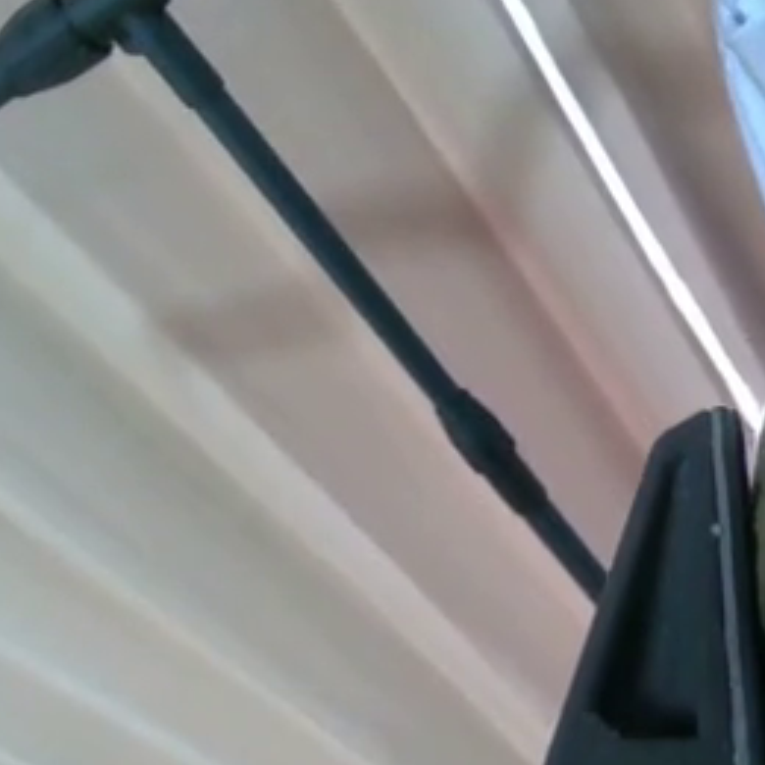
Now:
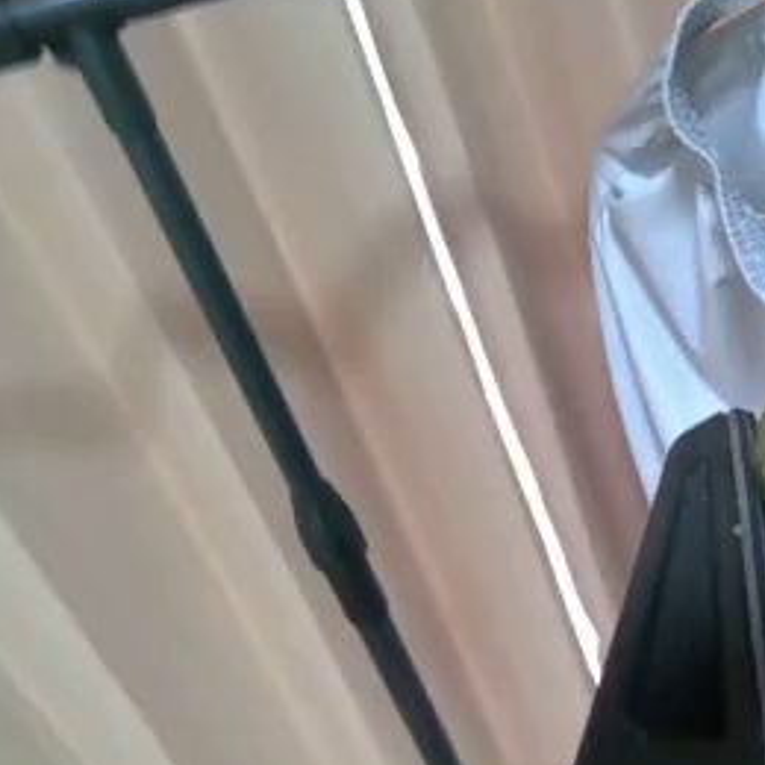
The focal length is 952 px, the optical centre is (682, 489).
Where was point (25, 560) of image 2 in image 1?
[278, 446]
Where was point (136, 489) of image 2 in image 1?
[350, 376]
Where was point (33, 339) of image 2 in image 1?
[233, 259]
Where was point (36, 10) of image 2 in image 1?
[88, 10]
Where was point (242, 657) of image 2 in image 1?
[473, 508]
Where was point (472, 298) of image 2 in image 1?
[613, 149]
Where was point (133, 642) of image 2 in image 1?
[380, 504]
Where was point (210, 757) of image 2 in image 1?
[465, 591]
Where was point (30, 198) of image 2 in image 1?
[194, 132]
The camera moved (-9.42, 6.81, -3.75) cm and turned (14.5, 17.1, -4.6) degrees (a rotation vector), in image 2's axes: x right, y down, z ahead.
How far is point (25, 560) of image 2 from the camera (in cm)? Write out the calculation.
In image 1: (278, 446)
Lens distortion: too large to triangulate
Depth: about 76.6 cm
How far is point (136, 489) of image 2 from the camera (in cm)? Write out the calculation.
In image 1: (350, 376)
Lens distortion: small
Without the rotation = (350, 376) rotated by (-14.5, -17.1, 4.6) degrees = (-15, 578)
Disparity in x = -15 - 136 = -151 px
Pixels from centre = -15 - 682 = -697 px
Depth = (focal length * move right - pixels from centre * move ahead) / disparity = (952 * (-9.42) - (-697) * (-3.75)) / (-151) = (-8967.84 - 2613.75) / (-151) = -11581.59 / (-151) = 76.7 cm
